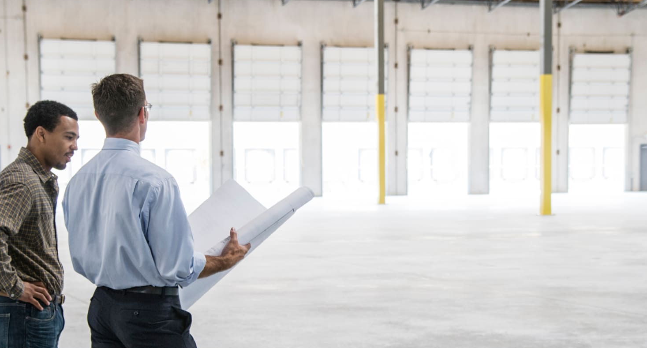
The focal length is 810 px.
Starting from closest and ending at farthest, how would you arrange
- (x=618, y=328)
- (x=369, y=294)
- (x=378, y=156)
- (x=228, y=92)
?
(x=618, y=328)
(x=369, y=294)
(x=378, y=156)
(x=228, y=92)

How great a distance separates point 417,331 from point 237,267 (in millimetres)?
4744

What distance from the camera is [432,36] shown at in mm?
31666

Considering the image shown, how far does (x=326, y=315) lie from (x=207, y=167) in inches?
1025

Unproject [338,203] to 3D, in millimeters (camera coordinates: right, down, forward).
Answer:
(507, 969, 26576)

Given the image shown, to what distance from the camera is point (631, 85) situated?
3340 centimetres

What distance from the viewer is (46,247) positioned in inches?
137

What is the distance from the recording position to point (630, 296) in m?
8.40

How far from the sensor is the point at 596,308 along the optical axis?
772cm

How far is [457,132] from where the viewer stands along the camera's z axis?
33.7m

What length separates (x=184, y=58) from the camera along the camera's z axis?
29.4 metres

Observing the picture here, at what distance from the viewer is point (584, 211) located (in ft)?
73.3

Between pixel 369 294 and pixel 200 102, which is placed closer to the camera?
pixel 369 294

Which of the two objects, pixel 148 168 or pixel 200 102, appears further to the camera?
pixel 200 102

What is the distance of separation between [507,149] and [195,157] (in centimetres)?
1323

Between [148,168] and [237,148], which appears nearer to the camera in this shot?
[148,168]

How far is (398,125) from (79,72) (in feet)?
39.1

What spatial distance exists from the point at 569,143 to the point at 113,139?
105 ft

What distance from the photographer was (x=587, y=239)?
572 inches

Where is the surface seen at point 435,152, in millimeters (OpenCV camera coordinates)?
(4829, -935, 35025)

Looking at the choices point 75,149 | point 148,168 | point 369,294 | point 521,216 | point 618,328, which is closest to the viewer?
point 148,168

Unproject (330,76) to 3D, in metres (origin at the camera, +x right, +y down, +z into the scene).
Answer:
(0.25, -3.69, 30.78)

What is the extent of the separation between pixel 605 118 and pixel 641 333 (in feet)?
93.0
